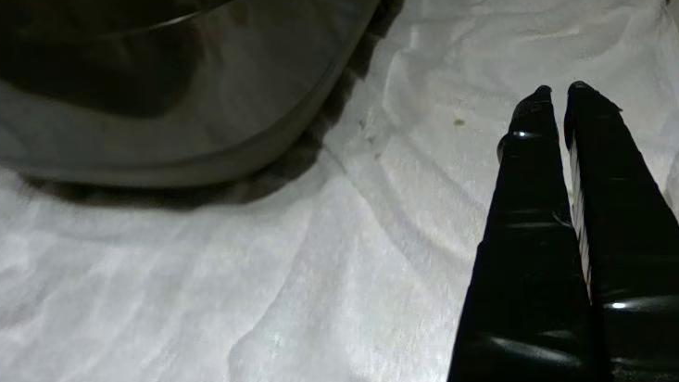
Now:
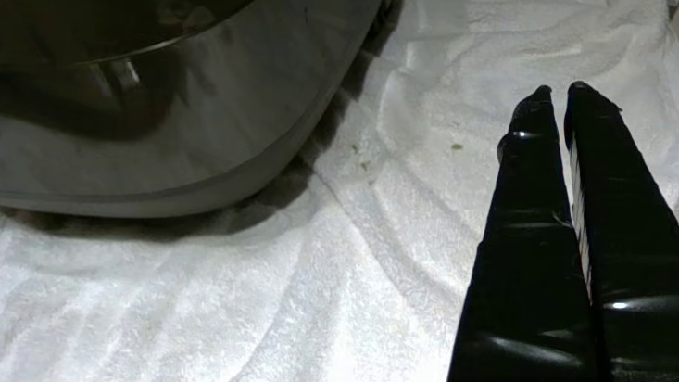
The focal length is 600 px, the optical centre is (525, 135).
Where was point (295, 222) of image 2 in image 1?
[304, 192]
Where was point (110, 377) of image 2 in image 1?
[135, 332]
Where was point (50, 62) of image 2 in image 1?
[78, 35]
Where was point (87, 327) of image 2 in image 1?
[112, 288]
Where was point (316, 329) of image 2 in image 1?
[326, 290]
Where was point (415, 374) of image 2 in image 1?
[419, 330]
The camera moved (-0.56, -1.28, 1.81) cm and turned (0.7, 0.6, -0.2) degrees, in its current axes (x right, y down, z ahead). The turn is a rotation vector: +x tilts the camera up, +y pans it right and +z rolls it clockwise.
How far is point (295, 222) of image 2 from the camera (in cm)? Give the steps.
In image 1: (304, 192)
Lens distortion: small
Corrected for the turn = (304, 192) rotated by (-0.7, -0.6, 0.2) degrees = (296, 199)
Disparity in y = 199 - 222 = -23 px
Pixels from centre = 199 - 135 = 64 px
Depth = (focal length * move down - pixels from centre * move ahead) / disparity = (600 * (-1.28) - 64 * 1.81) / (-23) = (-768 - 115.84) / (-23) = -883.84 / (-23) = 38.4 cm
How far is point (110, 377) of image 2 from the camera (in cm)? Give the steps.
In image 1: (135, 332)
Lens distortion: small
Corrected for the turn = (135, 332) rotated by (-0.7, -0.6, 0.2) degrees = (124, 340)
Disparity in y = 340 - 377 = -37 px
Pixels from centre = 340 - 135 = 205 px
Depth = (focal length * move down - pixels from centre * move ahead) / disparity = (600 * (-1.28) - 205 * 1.81) / (-37) = (-768 - 371.05) / (-37) = -1139.05 / (-37) = 30.8 cm
